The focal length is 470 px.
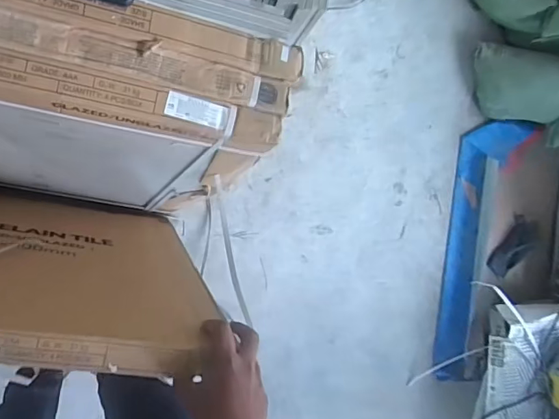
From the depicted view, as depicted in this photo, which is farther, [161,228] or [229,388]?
[161,228]

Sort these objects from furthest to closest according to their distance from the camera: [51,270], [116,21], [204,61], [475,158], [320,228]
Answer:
[475,158]
[320,228]
[51,270]
[204,61]
[116,21]

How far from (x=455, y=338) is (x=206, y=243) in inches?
31.24

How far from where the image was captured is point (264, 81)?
59.5 centimetres

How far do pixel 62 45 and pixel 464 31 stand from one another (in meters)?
1.207

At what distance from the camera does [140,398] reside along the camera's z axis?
0.649 metres

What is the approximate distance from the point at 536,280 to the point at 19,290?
1.479m

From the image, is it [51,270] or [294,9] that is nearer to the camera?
[294,9]

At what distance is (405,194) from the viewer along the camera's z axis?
1403mm

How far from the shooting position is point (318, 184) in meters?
1.287

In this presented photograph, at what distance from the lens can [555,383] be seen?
57.04 inches

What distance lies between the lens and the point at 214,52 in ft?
1.834

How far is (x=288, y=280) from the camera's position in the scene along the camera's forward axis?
4.296 ft

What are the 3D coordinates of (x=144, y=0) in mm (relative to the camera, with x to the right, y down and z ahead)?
(-158, -244, 502)

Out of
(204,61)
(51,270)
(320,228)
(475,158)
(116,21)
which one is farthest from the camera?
(475,158)

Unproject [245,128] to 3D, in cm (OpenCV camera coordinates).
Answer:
(-4.6, -10.5, 59.2)

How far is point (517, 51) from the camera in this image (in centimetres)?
137.6

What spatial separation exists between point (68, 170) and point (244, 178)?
480 mm

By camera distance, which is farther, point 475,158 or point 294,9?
point 475,158

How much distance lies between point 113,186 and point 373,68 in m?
0.786

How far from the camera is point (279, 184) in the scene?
1231mm

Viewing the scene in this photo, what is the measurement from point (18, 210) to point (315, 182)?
2.413 feet

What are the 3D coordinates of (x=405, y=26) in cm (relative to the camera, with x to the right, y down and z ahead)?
(34.0, -50.8, 130.2)
